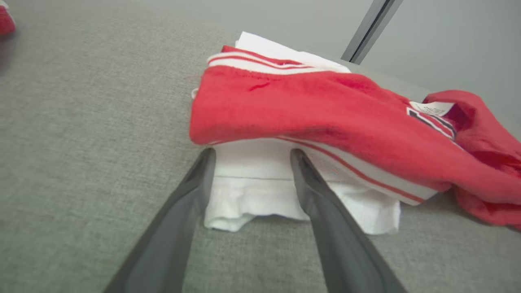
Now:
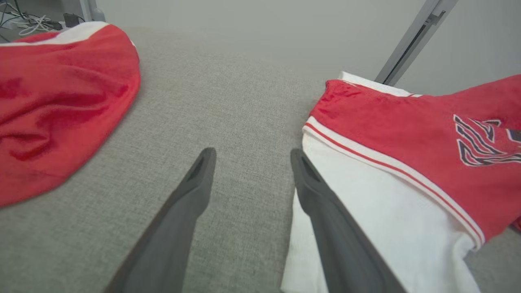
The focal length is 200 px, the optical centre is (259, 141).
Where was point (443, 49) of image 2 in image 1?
[417, 14]
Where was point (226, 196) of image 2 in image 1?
[83, 219]
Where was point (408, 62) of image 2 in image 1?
[381, 30]
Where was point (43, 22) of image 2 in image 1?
out of view
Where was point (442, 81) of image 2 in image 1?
[416, 50]
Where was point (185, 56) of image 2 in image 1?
[92, 19]
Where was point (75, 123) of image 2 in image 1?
out of view
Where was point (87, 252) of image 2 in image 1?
out of view
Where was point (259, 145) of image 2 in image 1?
[160, 134]
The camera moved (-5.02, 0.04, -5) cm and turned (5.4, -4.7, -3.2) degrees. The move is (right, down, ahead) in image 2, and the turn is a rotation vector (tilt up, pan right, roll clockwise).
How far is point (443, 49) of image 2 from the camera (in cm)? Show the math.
Match in image 1: (417, 14)
Lens distortion: too large to triangulate
Depth ≈ 52.2 cm
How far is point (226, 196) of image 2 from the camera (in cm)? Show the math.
Match in image 1: (83, 219)
Lens distortion: too large to triangulate
Depth ≈ 13.9 cm
